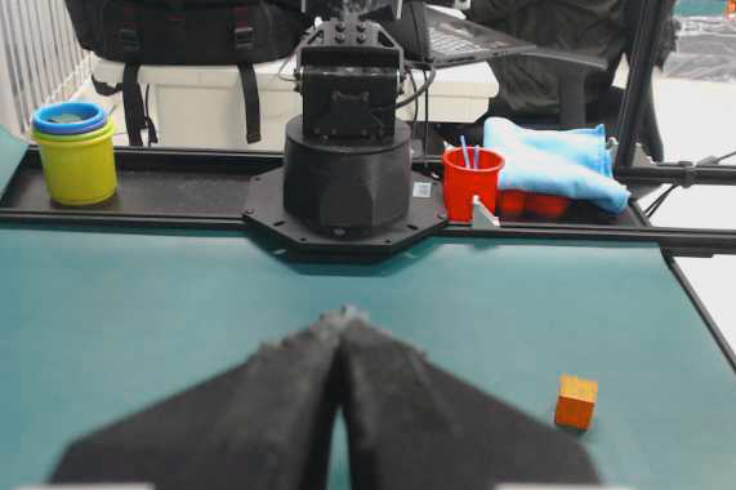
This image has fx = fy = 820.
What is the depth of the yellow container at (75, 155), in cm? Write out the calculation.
Physical span ≈ 7.6 cm
Edges: (74, 136), (85, 205)
Span in the image = √((85 − 74)² + (205 − 136)²) = 70 px
Depth = focal length × physical span ÷ span in the image = 820 × 7.6 ÷ 70 = 89.0 cm
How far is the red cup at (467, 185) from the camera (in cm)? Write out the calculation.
Physical span ≈ 5.3 cm
Edges: (444, 185), (496, 185)
Span in the image = 496 − 444 = 52 px
Depth = focal length × physical span ÷ span in the image = 820 × 5.3 ÷ 52 = 83.6 cm
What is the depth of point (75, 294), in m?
0.721
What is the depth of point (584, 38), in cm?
185.5
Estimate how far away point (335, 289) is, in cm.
73.7
